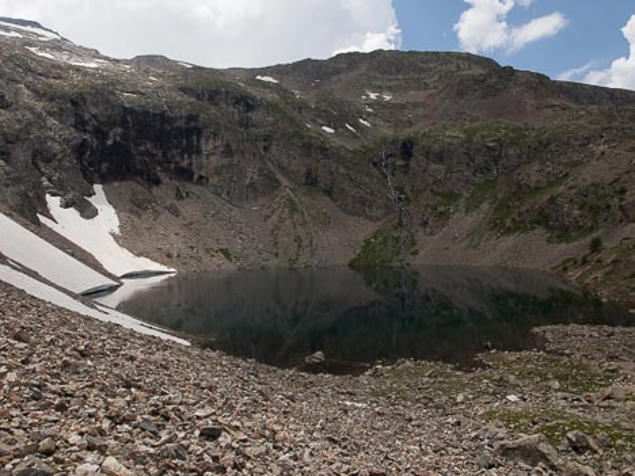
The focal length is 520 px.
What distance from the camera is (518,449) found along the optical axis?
19.7 meters

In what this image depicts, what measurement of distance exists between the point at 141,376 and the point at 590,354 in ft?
135

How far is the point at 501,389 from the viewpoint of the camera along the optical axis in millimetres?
34342

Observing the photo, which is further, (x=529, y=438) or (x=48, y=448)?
(x=529, y=438)

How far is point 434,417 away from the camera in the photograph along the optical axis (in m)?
27.8

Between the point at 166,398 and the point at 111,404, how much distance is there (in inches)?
113

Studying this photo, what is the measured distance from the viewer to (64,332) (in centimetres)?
2300

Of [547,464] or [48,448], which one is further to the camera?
[547,464]

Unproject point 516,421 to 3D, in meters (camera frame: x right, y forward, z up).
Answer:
(9.56, 24.99, -8.83)

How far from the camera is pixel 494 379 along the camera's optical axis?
37842 mm

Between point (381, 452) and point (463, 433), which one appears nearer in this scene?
point (381, 452)

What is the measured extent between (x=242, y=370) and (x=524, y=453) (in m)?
18.9

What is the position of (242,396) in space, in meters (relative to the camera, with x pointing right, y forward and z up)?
(-3.31, 22.82, -6.99)

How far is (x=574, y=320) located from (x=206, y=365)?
51.7 m

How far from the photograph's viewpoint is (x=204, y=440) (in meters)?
13.7

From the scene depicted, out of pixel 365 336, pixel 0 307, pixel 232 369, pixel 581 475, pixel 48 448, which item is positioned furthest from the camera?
pixel 365 336

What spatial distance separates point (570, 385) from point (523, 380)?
3106 mm

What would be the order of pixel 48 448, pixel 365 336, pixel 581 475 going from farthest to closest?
pixel 365 336 > pixel 581 475 > pixel 48 448

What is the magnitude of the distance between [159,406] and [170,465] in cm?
441

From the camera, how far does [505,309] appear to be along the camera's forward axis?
7509cm

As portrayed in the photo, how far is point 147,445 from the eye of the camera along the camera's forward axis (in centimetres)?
1177

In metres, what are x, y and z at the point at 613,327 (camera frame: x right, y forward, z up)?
(33.54, 58.81, -10.17)

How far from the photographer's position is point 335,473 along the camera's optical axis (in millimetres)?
14151
